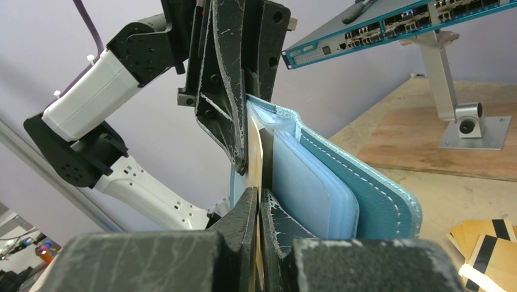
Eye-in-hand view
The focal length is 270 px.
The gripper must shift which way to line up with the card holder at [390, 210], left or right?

Right.

